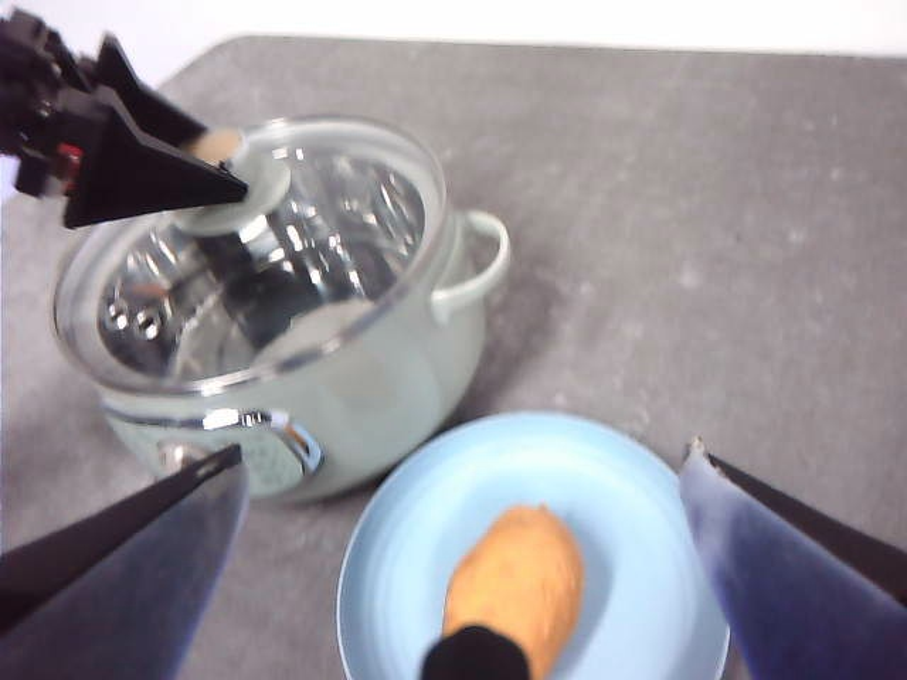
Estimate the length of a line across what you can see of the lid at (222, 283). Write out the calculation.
Physical span ≈ 22.8 cm
Endpoints: (86, 371), (427, 152)
Span in the image = √((427 − 86)² + (371 − 152)²) = 405 px
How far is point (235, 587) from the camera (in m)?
0.376
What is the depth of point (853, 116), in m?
0.561
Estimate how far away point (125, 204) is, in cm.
32.8
